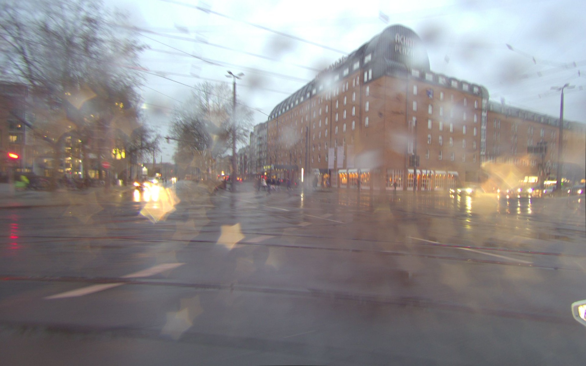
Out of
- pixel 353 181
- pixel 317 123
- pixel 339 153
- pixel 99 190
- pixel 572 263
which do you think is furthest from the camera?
pixel 317 123

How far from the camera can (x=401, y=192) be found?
50855 millimetres

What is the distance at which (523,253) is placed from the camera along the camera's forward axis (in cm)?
666

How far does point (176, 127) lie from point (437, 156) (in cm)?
5349

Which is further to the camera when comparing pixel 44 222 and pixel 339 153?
pixel 339 153

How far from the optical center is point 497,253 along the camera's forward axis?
6.65 meters

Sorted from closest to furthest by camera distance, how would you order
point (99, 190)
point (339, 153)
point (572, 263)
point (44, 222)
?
1. point (572, 263)
2. point (44, 222)
3. point (99, 190)
4. point (339, 153)

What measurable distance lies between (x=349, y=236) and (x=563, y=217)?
484 inches

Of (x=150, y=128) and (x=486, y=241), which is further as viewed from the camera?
(x=150, y=128)

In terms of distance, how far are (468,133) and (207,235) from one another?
6959 centimetres

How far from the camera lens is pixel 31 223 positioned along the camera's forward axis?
9.72 m

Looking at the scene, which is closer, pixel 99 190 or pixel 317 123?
pixel 99 190

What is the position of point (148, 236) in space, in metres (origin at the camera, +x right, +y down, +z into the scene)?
(-3.85, 1.31, 7.90)

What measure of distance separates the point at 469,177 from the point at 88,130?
70.7m

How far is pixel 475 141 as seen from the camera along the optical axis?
65.7 m

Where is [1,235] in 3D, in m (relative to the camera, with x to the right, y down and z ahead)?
(-7.67, 1.26, 7.84)

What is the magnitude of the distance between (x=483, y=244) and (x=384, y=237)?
2413 millimetres

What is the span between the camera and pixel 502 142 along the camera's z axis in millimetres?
71126

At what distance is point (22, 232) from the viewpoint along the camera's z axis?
26.8ft

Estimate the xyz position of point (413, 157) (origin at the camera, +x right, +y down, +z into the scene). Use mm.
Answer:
(19555, -4460, 49904)

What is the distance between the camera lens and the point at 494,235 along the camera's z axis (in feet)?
29.0

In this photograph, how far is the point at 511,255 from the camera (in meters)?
6.67

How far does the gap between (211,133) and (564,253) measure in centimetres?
5628
